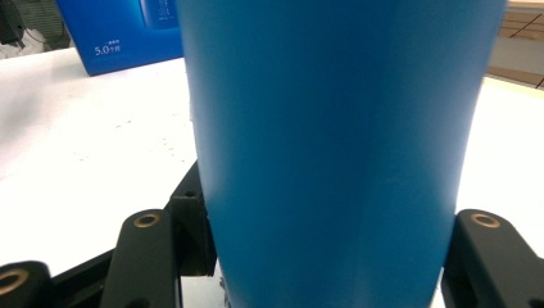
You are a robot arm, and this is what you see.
- If I'm looking through this camera, how far away is the spot at pixel (359, 243) (inches)? Round it. Answer in JSON.
- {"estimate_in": 2}
- Tell me if the bottle at (334, 140) is beyond 0.8 inches from the camera. Answer in JSON.
- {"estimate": true}
- Tell me the distance from the camera to the spot at pixel (435, 234). (in inches) Round it. Answer in JSON.
- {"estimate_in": 2}
- Could you estimate how far the spot at pixel (199, 238) is from the camera (inches)? Round it. Answer in JSON.
- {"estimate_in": 3}
- Find the real distance, not the image one, between the spot at pixel (153, 240) and the bottle at (334, 140). (in inches) Round it. Answer in JSON.
- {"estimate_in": 2}
- Can you tell if the spot at pixel (85, 268) is more than 1 inch away from the camera? Answer in JSON.
- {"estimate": true}
